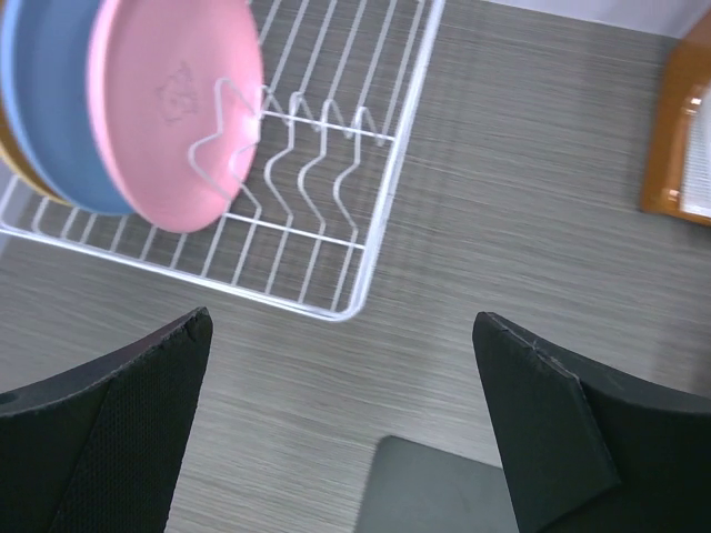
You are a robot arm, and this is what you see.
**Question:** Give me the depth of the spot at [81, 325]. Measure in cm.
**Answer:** 39.5 centimeters

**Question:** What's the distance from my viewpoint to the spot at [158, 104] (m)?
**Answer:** 0.309 meters

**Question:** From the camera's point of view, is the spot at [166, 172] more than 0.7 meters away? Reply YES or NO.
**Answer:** NO

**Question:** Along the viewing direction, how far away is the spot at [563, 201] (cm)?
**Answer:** 40.7 centimeters

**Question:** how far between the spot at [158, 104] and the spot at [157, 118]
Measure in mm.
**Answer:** 9 millimeters

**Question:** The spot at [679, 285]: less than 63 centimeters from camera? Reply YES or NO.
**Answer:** YES

